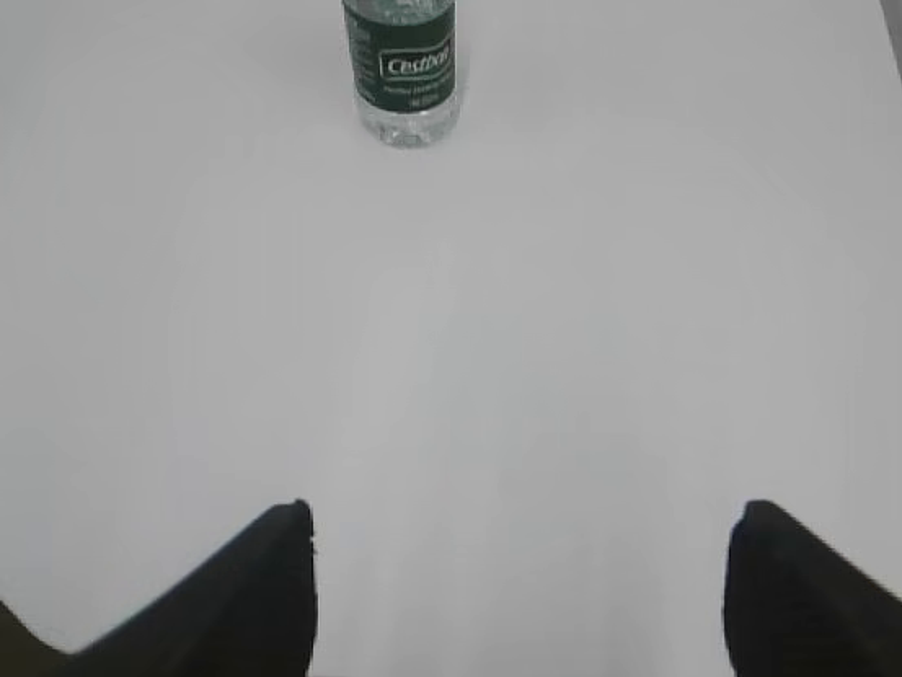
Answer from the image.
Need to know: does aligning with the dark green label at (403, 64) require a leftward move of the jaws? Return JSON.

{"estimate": true}

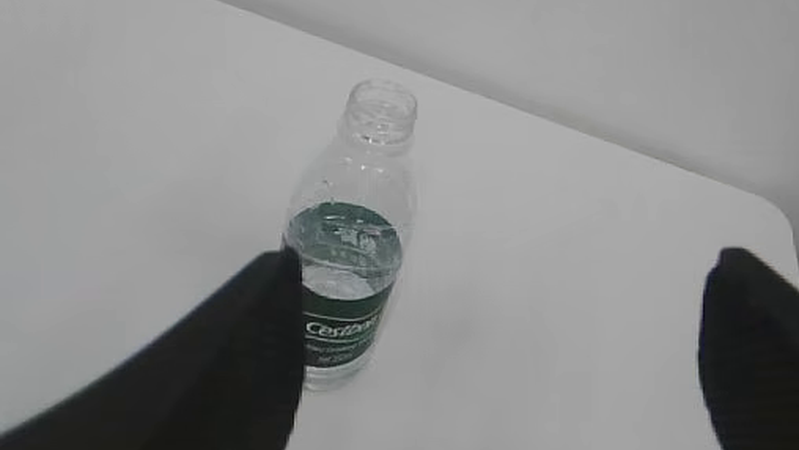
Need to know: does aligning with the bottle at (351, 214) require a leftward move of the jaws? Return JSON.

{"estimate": true}

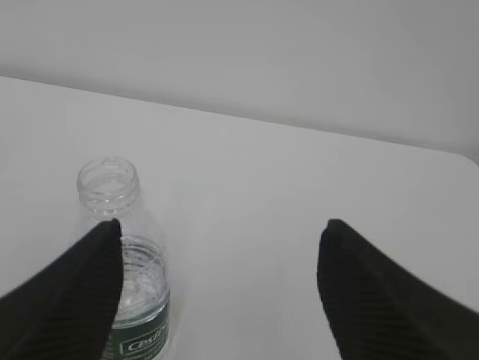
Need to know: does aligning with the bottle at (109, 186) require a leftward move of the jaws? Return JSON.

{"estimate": true}

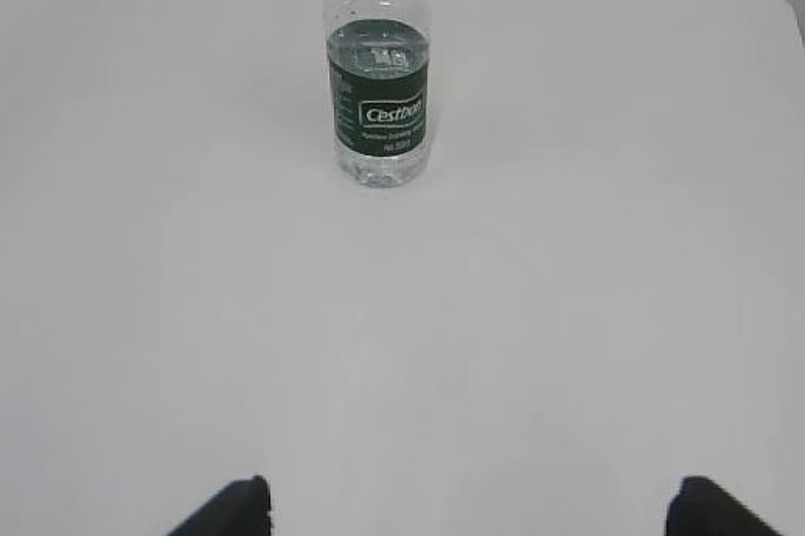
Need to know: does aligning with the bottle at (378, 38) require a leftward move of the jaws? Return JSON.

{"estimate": true}

